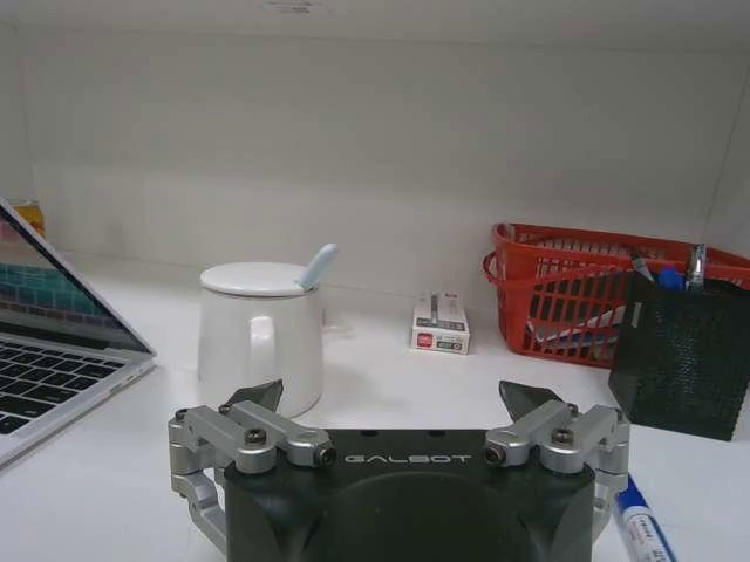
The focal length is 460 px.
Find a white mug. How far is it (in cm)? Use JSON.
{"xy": [261, 322], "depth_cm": 28.7}
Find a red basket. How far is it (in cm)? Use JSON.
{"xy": [558, 278], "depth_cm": 42.3}
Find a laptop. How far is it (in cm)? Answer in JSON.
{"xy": [68, 350], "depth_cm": 37.6}
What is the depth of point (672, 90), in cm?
52.5
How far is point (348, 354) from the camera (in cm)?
44.4
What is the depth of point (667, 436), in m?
0.341
